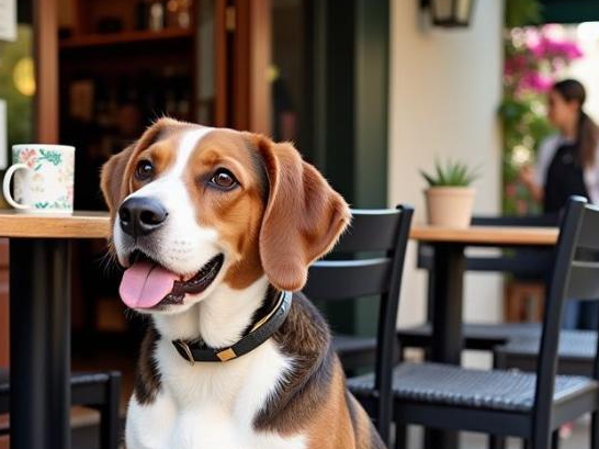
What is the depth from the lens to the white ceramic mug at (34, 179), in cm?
291.4
